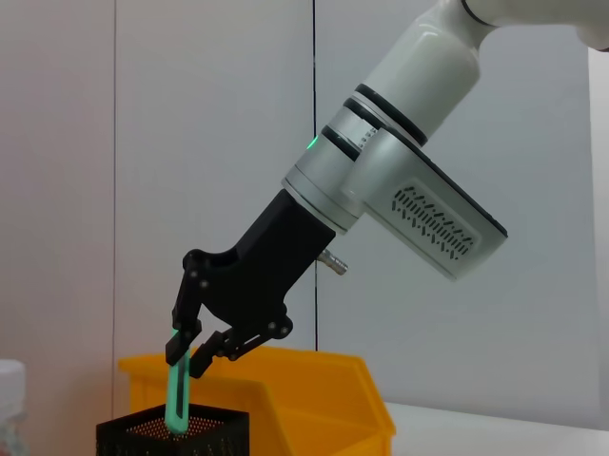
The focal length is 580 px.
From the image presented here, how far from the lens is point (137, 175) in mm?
630

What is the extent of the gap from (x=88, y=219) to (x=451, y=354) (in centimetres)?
52.5

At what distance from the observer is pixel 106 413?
1.910 ft

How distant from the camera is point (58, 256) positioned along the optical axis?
544 mm

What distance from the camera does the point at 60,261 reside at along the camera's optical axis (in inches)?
21.47

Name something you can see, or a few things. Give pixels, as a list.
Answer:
- green knife (178, 393)

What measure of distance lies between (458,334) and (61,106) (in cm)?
58.5

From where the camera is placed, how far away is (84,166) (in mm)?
573

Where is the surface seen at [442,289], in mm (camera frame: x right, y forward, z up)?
(206, 832, -85)

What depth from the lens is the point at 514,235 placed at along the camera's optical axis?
78.7cm

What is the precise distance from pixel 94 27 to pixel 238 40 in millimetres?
238

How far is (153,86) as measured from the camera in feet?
2.154

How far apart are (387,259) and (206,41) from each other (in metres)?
0.402

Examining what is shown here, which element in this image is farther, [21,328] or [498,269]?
[498,269]

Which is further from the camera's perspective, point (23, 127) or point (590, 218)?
point (590, 218)

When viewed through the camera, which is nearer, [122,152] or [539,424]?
[122,152]

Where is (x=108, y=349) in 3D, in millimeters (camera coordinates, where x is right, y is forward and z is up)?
(-190, 588, -120)

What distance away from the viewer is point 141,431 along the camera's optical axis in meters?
0.400
